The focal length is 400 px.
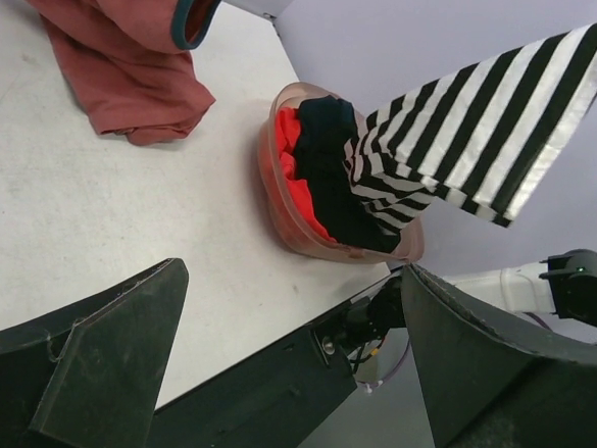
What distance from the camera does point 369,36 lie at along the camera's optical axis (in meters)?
0.929

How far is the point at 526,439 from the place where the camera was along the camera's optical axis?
0.066 metres

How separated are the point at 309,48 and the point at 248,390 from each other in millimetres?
843

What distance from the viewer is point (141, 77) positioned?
1.730 ft

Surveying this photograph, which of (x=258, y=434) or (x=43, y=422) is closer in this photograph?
(x=43, y=422)

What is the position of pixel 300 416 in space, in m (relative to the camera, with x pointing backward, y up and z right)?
(-0.557, -0.269, 0.003)

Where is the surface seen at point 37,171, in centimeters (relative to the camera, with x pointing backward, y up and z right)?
(-44.0, 5.7, -28.5)

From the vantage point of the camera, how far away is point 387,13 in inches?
35.31

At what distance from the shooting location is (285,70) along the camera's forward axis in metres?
0.956

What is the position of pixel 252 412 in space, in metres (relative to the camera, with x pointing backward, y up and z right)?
(-0.506, -0.239, -0.058)

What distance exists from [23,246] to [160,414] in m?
0.222

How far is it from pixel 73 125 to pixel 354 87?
66.3cm

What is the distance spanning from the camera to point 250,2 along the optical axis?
968 millimetres

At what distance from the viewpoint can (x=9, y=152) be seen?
428mm

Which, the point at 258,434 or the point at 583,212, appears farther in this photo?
the point at 583,212

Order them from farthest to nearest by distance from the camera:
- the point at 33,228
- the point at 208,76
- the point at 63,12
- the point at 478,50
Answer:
the point at 478,50, the point at 208,76, the point at 63,12, the point at 33,228

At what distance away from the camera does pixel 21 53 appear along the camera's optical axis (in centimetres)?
48.5

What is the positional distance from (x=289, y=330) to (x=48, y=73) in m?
0.471

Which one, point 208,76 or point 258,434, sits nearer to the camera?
point 258,434

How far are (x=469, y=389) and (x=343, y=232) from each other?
0.582 metres

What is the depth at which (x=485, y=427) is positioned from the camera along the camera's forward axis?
3.08 inches

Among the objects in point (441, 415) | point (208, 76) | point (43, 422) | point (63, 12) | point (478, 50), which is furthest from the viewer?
point (478, 50)

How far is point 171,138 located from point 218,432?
0.383 metres
